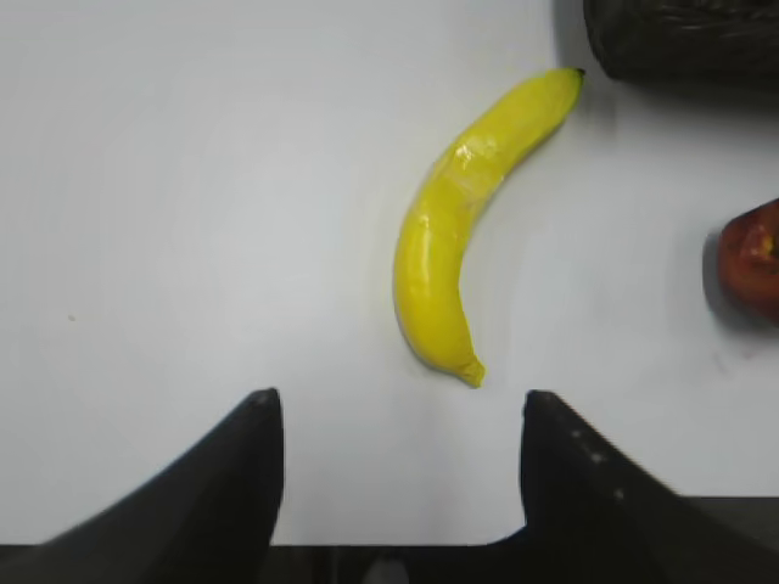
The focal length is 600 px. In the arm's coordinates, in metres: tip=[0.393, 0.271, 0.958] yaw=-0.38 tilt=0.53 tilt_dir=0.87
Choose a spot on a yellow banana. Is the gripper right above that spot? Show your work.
Yellow banana: at (469, 219)
Spot straight below the gripper: (331, 388)
Offset right in the image ~ 0.064 m
Offset up in the image ~ 0.084 m
Image right, in the arm's axes = (cos(yaw), sin(yaw)) = (cos(-0.38), sin(-0.38)) = (0.929, -0.371)
Image up, in the arm's axes = (-sin(yaw), cos(yaw)) = (0.371, 0.929)
Move = offset right * image right + offset up * image up = 0.064 * (0.929, -0.371) + 0.084 * (0.371, 0.929) = (0.091, 0.054) m
Target = tip + move = (0.393, 0.271) + (0.091, 0.054) = (0.484, 0.325) m
Distance to move = sqrt(0.091**2 + 0.054**2) = 0.106 m
Lined up (within 0.02 m)? 0.106 >= 0.02, so no
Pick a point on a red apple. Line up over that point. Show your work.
Red apple: at (749, 258)
Spot straight below the gripper: (331, 388)
Offset right in the image ~ 0.203 m
Offset up in the image ~ 0.068 m
Image right, in the arm's axes = (cos(yaw), sin(yaw)) = (cos(-0.38), sin(-0.38)) = (0.929, -0.371)
Image up, in the arm's axes = (-sin(yaw), cos(yaw)) = (0.371, 0.929)
Move = offset right * image right + offset up * image up = 0.203 * (0.929, -0.371) + 0.068 * (0.371, 0.929) = (0.214, -0.012) m
Target = tip + move = (0.393, 0.271) + (0.214, -0.012) = (0.607, 0.259) m
Distance to move = sqrt(0.214**2 + (-0.012)**2) = 0.214 m
Lined up before the move (within 0.02 m)? 0.214 >= 0.02, so no
